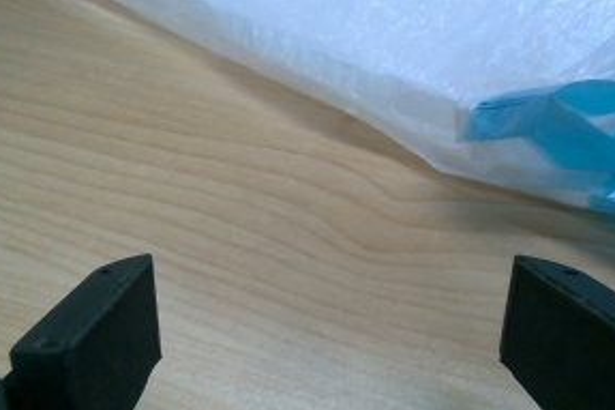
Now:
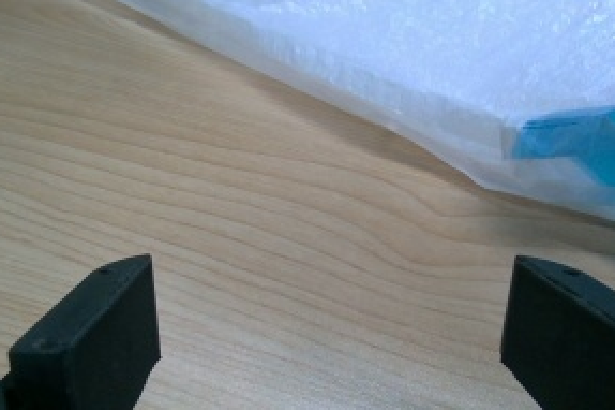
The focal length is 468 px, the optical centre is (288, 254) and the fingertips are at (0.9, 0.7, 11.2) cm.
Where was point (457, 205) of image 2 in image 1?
[414, 189]
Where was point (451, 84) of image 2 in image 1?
[413, 67]
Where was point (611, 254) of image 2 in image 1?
[567, 239]
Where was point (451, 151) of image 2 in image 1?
[408, 135]
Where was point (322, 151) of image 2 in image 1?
[279, 136]
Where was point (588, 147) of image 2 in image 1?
[535, 127]
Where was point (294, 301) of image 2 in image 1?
[243, 290]
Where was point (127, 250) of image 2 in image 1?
[76, 240]
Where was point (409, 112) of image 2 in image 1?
[365, 94]
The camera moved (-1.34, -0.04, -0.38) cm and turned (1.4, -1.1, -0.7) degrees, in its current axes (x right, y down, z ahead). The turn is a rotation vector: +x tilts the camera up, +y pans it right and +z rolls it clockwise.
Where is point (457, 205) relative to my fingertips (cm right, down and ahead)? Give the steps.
Match in image 1: (414, 189)
Lens distortion: small
With the camera's turn undone = (414, 189) rotated by (-1.4, 1.1, 0.7) degrees = (424, 202)
Disparity in x = 424 - 457 = -33 px
Pixels from centre = 424 - 288 = 136 px
Depth = (focal length · move right - pixels from centre · move ahead) / disparity = (468 · (-1.34) - 136 · (-0.38)) / (-33) = (-627.12 - (-51.68)) / (-33) = -575.44 / (-33) = 17.4 cm
Right of the camera = (x - centre x) · depth / focal length = (457 - 288) · 17.4 / 468 = 6.3 cm
Down from the camera = (y - centre y) · depth / focal length = (205 - 254) · 17.4 / 468 = -1.8 cm
From the fingertips = (right, down, depth) - fingertips = (6.3, -1.8, 17.4) - (0.9, 0.7, 11.2) = (5.4, -2.5, 6.2) cm
Would the fingertips close on that exact spot? no
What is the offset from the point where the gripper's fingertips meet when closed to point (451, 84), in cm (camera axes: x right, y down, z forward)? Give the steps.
Match in image 1: (413, 67)
Lens distortion: small
With the camera's turn undone = (413, 67) rotated by (-1.4, 1.1, 0.7) degrees = (424, 81)
Disparity in x = 424 - 451 = -27 px
Pixels from centre = 424 - 288 = 136 px
Depth = (focal length · move right - pixels from centre · move ahead) / disparity = (468 · (-1.34) - 136 · (-0.38)) / (-27) = (-627.12 - (-51.68)) / (-27) = -575.44 / (-27) = 21.3 cm
Right of the camera = (x - centre x) · depth / focal length = (451 - 288) · 21.3 / 468 = 7.4 cm
Down from the camera = (y - centre y) · depth / focal length = (84 - 254) · 21.3 / 468 = -7.7 cm
From the fingertips = (right, down, depth) - fingertips = (7.4, -7.7, 21.3) - (0.9, 0.7, 11.2) = (6.5, -8.4, 10.1) cm
Would the fingertips close on that exact spot? no
